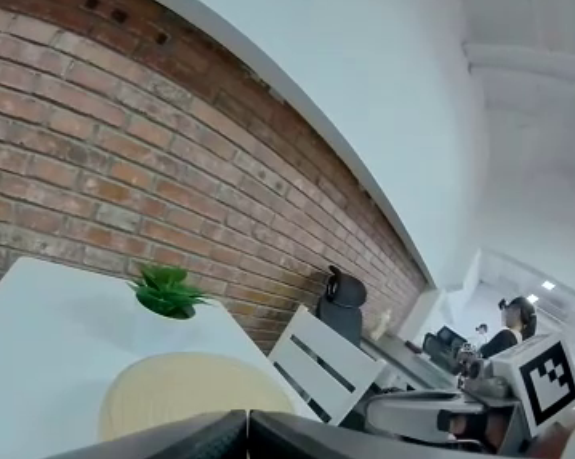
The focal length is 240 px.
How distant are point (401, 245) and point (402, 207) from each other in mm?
581

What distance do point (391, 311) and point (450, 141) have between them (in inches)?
57.48

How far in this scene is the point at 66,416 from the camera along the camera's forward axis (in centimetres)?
14.8

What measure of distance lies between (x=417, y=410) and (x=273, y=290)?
0.876 metres

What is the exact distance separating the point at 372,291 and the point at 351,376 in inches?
43.07

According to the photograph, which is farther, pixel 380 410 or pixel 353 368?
pixel 353 368

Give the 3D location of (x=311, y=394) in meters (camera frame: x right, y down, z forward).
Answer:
(0.101, 0.551, 0.704)

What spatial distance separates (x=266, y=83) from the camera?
29.59 inches

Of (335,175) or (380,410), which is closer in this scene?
(380,410)

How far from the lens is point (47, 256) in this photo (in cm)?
43.3

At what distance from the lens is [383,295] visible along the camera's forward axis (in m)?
1.851

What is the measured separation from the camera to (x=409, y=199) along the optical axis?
51.46 inches

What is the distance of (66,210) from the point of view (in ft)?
1.500

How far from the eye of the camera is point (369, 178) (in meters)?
1.042

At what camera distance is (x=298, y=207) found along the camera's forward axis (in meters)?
0.983

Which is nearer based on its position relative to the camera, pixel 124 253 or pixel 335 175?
pixel 124 253

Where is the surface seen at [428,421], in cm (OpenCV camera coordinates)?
(12.8, 15.1, 15.4)

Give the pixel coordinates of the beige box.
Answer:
[184,387]
